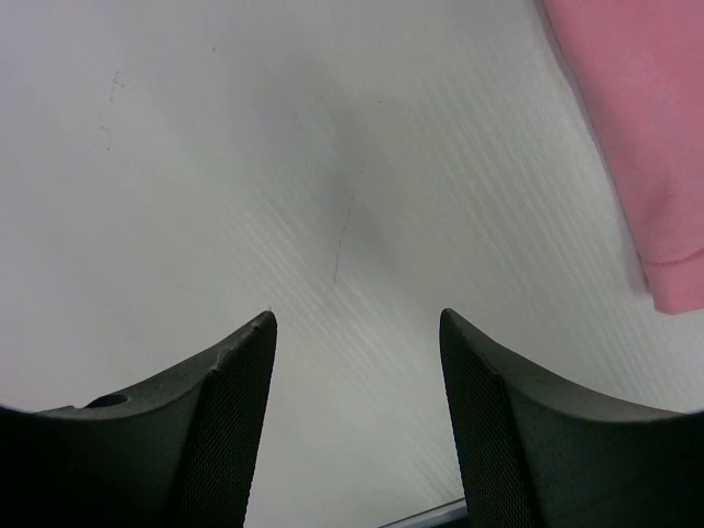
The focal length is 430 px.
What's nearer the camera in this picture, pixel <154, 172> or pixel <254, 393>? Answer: pixel <254, 393>
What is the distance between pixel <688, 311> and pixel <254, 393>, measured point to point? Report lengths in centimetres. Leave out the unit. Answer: 18.5
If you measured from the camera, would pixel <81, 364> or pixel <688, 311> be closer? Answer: pixel <688, 311>
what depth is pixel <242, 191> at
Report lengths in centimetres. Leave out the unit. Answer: 19.7
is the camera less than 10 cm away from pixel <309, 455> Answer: No
